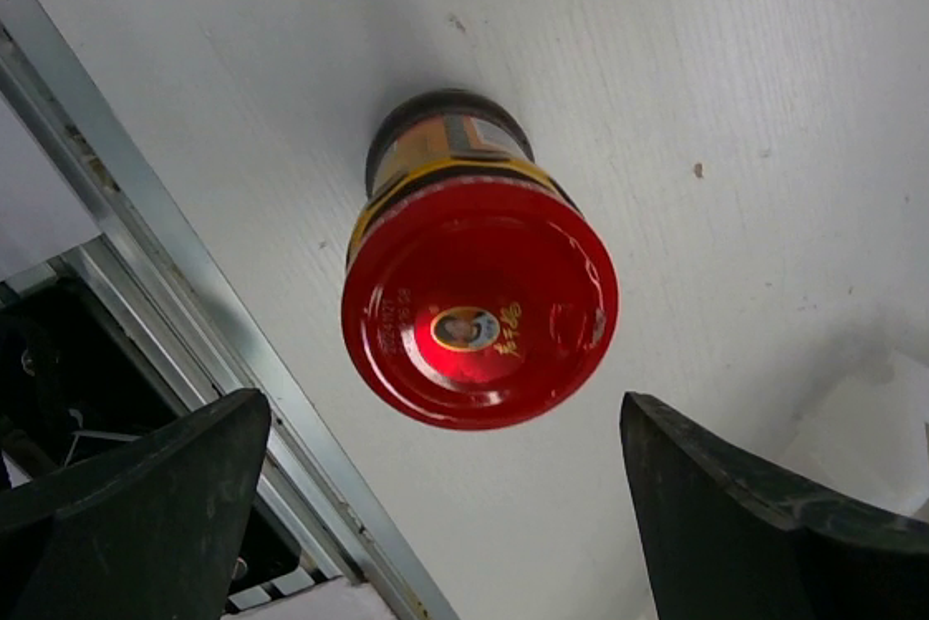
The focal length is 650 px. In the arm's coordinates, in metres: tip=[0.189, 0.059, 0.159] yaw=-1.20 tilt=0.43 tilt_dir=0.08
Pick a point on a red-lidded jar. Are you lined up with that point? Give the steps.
Red-lidded jar: pixel (479, 307)
Spot straight below the gripper: (437, 383)
Error right in the image ≈ 0.010 m
Error up in the image ≈ 0.020 m
Image right, in the arm's axes = (cos(yaw), sin(yaw)) = (cos(-1.20), sin(-1.20)) = (0.362, -0.932)
Image up, in the arm's axes = (-sin(yaw), cos(yaw)) = (0.932, 0.362)
Move = error right × image right + error up × image up = 0.010 × (0.362, -0.932) + 0.020 × (0.932, 0.362) = (0.022, -0.002) m
New position = tip + move = (0.189, 0.059) + (0.022, -0.002) = (0.211, 0.057) m
Length of the move = √(0.022² + (-0.002)²) = 0.022 m
Lined up (within 0.02 m)? 0.022 ≥ 0.02, so no
